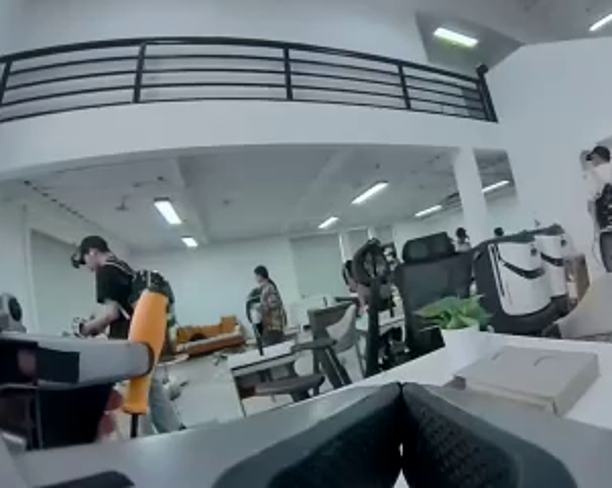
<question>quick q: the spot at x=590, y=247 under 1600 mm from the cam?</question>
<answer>no</answer>
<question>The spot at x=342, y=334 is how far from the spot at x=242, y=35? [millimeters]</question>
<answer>about 3334 mm</answer>
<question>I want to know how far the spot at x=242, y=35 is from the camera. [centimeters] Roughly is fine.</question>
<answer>about 322 cm</answer>
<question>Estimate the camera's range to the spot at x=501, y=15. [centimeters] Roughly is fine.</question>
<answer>about 412 cm</answer>
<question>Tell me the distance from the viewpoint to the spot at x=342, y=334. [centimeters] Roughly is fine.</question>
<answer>about 212 cm</answer>
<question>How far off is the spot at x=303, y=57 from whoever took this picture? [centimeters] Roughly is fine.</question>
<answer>about 328 cm</answer>
